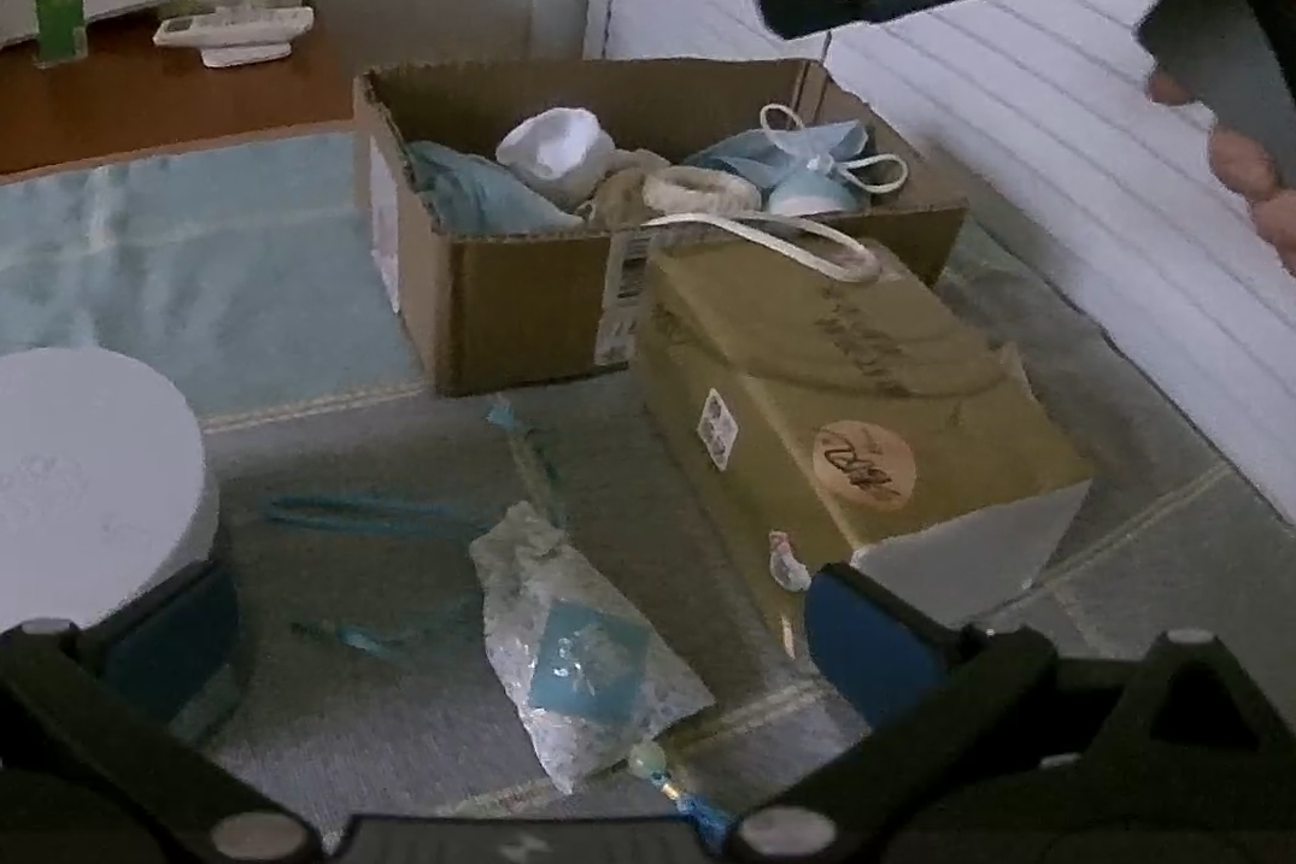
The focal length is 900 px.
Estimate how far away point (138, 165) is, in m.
0.423
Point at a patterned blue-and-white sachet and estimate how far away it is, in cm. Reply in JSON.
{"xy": [582, 659], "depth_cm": 21.3}
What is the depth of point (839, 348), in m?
0.253
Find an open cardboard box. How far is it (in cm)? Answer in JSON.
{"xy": [534, 322], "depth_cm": 29.9}
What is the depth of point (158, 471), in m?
0.188
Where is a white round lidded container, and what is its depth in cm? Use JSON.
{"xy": [22, 503], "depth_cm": 17.7}
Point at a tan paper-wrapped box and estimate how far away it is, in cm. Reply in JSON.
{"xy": [860, 418], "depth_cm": 23.1}
